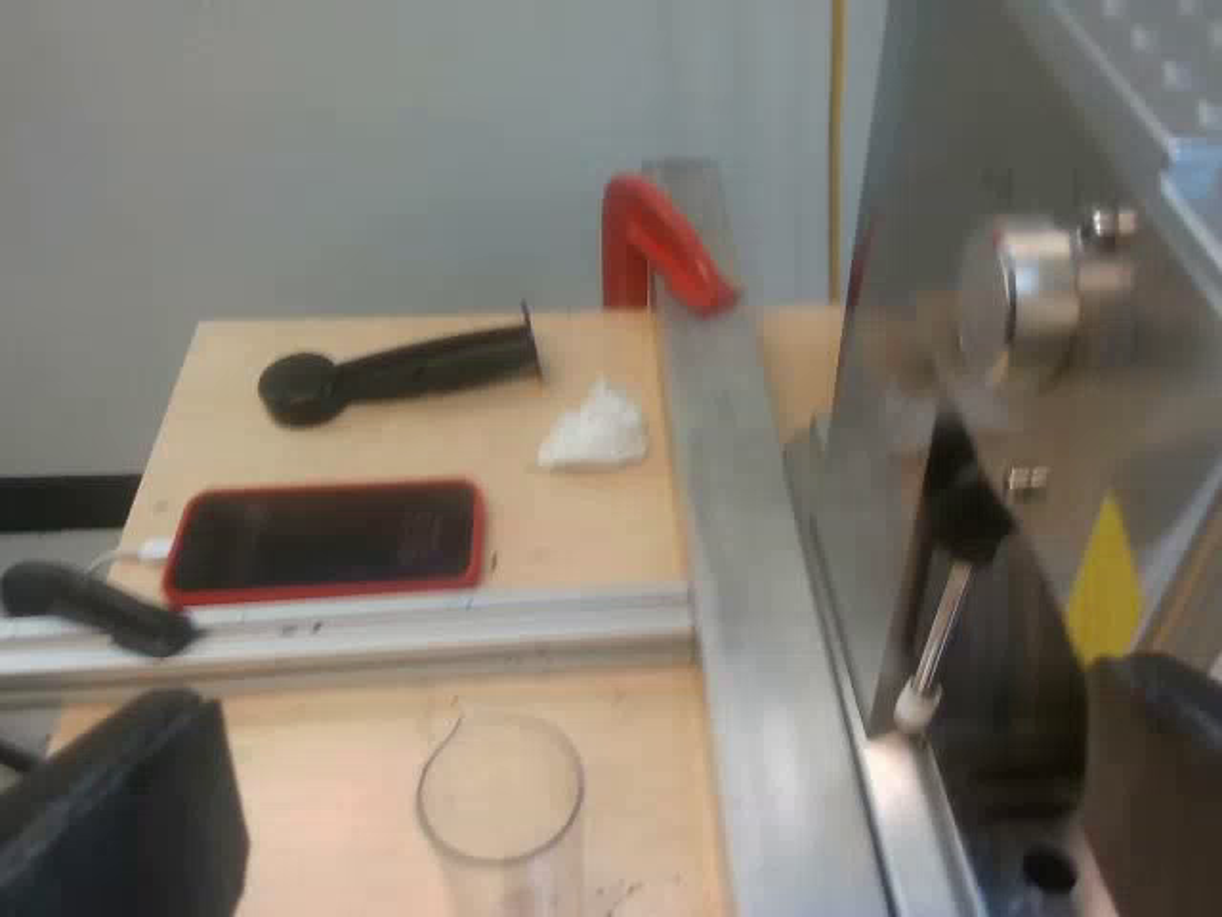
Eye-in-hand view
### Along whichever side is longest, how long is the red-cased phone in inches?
5.8 in

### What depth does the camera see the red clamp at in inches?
25.3 in

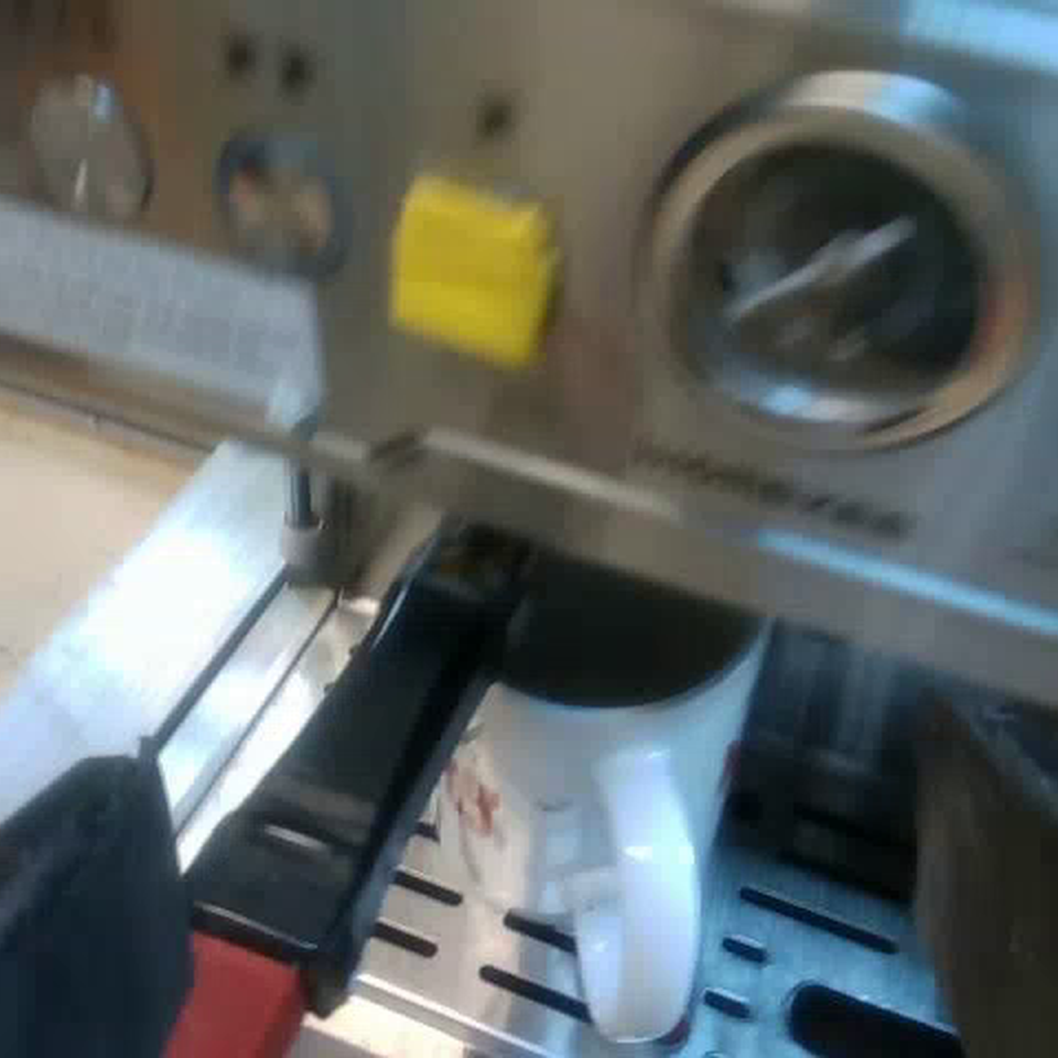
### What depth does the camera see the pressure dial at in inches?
6.0 in

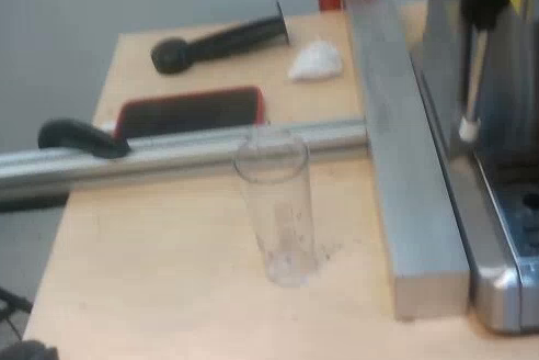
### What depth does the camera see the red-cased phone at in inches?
25.8 in

